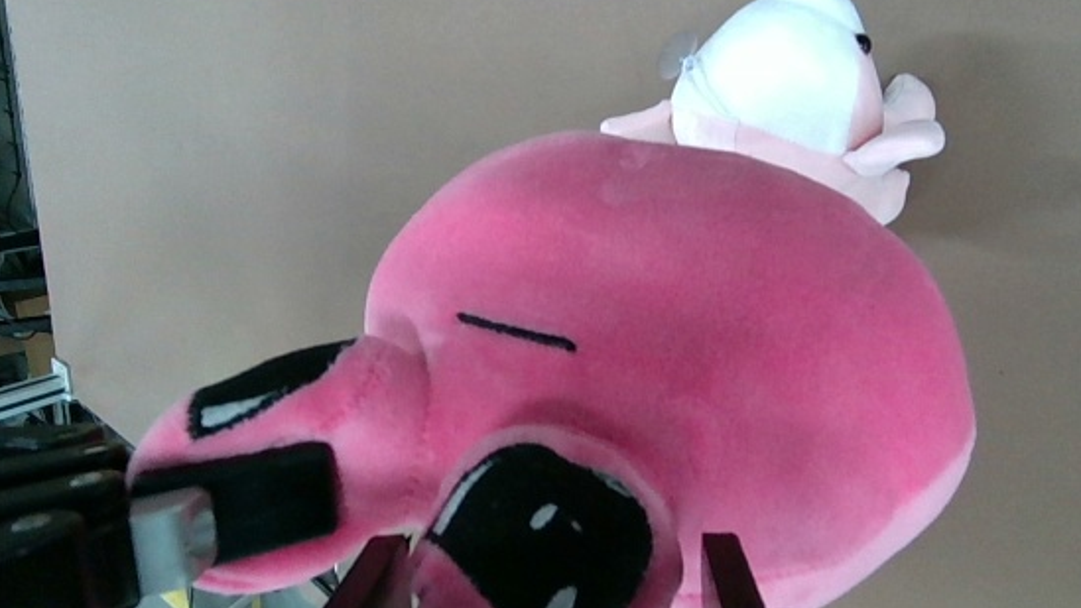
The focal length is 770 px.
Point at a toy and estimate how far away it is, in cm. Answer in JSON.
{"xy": [631, 349], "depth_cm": 16.2}
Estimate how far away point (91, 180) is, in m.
1.111
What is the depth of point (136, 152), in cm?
101.6
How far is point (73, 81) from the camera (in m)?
1.071
